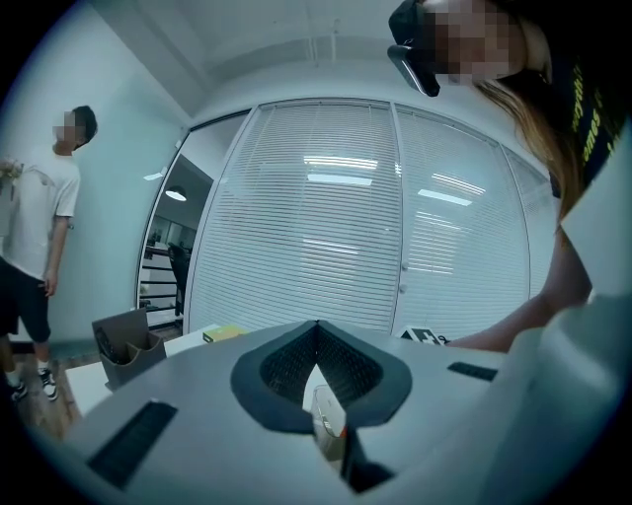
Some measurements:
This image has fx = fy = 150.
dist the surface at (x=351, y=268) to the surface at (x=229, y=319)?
26.3 inches

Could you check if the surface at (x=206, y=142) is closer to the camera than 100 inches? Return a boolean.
true

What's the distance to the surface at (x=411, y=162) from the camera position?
27.5 inches

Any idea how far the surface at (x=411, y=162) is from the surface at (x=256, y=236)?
37.8 inches

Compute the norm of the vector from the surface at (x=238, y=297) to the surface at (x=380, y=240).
29.5 inches

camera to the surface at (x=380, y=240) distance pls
25.7 inches

